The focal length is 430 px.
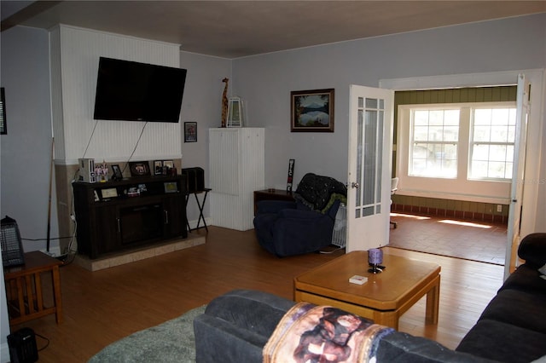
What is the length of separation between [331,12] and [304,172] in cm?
259

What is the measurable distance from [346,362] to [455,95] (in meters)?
7.31

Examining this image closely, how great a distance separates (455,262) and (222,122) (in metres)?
3.96

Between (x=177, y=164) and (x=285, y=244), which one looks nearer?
(x=285, y=244)

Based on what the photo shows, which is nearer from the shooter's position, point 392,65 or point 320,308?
point 320,308

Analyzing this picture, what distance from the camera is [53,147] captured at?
200 inches

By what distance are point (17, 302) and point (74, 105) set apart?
2.38 m

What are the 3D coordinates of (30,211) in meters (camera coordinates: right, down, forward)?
(-2.84, 0.35, 5.00)

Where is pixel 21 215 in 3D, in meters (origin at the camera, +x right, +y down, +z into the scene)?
(-2.90, 0.39, 4.92)

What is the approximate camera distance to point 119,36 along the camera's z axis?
5250 mm

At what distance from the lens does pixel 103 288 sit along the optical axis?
418 cm

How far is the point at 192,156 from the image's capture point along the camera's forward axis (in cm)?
660

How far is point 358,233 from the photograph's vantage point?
16.8ft

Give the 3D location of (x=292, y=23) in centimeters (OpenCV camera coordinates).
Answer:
(21, -176, 474)

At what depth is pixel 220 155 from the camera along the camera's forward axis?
663 centimetres

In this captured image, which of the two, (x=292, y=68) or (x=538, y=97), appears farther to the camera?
(x=292, y=68)

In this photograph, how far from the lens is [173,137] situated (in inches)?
235

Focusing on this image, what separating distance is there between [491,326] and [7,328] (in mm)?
3047

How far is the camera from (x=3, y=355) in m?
2.84

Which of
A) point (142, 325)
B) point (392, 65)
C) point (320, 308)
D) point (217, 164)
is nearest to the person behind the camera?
point (320, 308)

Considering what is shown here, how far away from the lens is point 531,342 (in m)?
2.15

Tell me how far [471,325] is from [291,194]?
3.22 m

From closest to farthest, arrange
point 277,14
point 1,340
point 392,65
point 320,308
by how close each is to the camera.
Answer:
1. point 320,308
2. point 1,340
3. point 277,14
4. point 392,65
